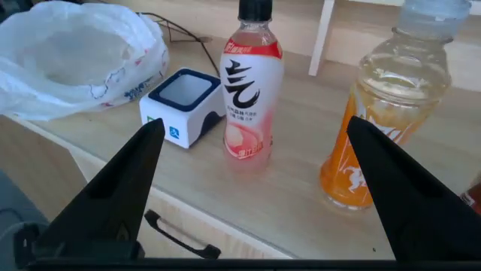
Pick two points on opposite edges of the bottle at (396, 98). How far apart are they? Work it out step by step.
Real size: about 6.4 cm
Edges: (358, 73), (426, 118)
Apparent size = sqrt((426 - 358)^2 + (118 - 73)^2) = 82 px
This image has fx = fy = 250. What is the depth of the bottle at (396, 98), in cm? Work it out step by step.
Distance = focal length * real size / apparent size = 250 * 6.4 / 82 = 19.5 cm
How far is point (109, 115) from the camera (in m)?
0.433
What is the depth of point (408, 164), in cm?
9.0
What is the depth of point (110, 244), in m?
0.060
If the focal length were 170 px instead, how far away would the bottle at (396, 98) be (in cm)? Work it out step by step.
Distance = focal length * real size / apparent size = 170 * 6.4 / 82 = 13.3 cm
